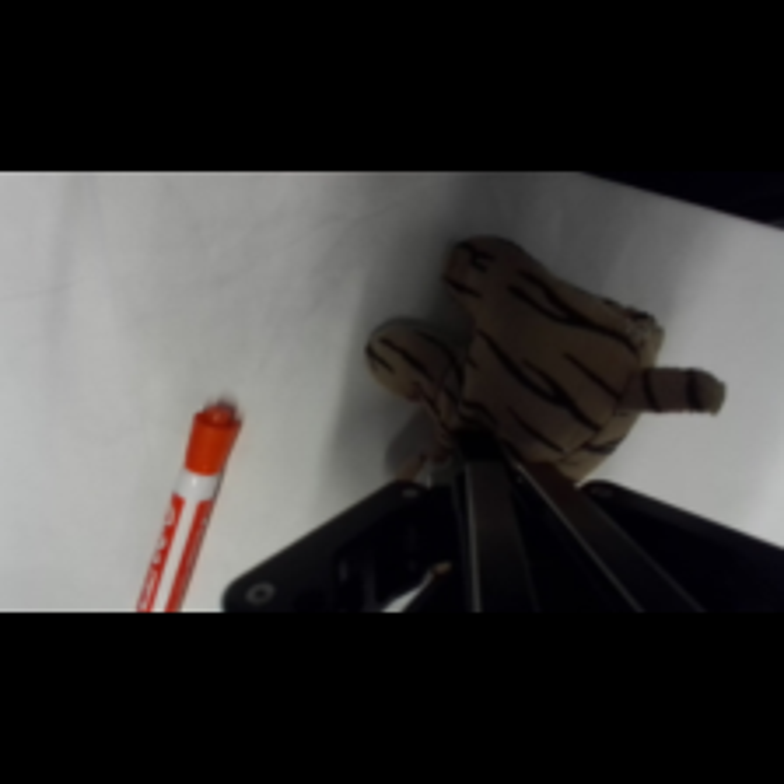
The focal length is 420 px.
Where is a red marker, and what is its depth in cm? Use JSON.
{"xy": [190, 509], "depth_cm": 18.5}
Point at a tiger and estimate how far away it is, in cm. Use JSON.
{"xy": [526, 358], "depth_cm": 14.6}
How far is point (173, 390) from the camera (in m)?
0.189
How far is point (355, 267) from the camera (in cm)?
17.8
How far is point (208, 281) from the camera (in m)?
0.179
